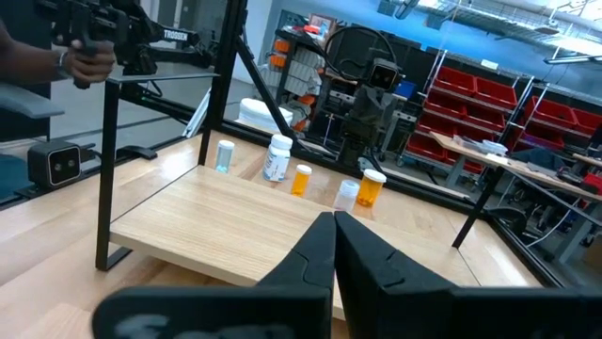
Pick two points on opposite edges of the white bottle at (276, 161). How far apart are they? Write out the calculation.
Real size ~ 8.7 cm
Edge pixels: (272, 180), (283, 136)
Size in the image = sqrt((283 - 272)**2 + (180 - 136)**2) = 45 px
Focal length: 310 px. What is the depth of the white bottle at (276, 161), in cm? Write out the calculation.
Distance = focal length * real size / size in the image = 310 * 8.7 / 45 = 59.9 cm
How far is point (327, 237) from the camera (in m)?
0.082
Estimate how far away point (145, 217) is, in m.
0.304
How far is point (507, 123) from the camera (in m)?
4.165
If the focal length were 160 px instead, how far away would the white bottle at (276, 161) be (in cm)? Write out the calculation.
Distance = focal length * real size / size in the image = 160 * 8.7 / 45 = 30.9 cm
